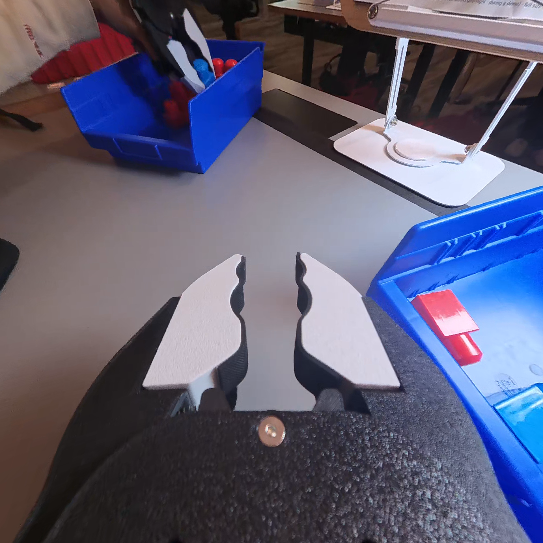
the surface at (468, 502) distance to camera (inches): 1.6
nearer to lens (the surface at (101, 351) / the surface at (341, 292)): surface at (341, 292)
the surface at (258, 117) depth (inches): 18.7
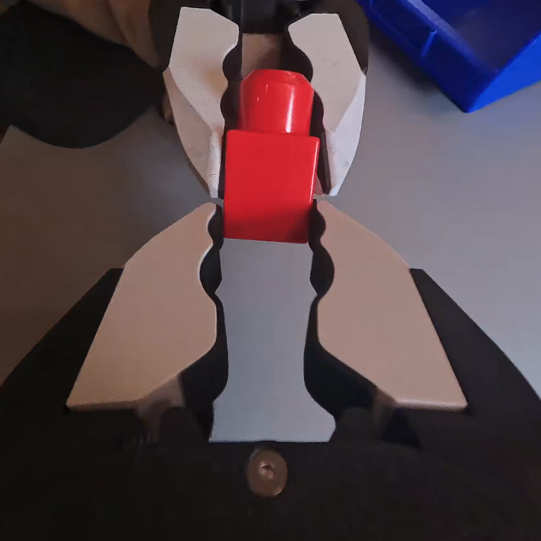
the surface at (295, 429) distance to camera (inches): 8.0
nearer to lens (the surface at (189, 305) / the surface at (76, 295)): surface at (189, 305)
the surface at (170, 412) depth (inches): 2.5
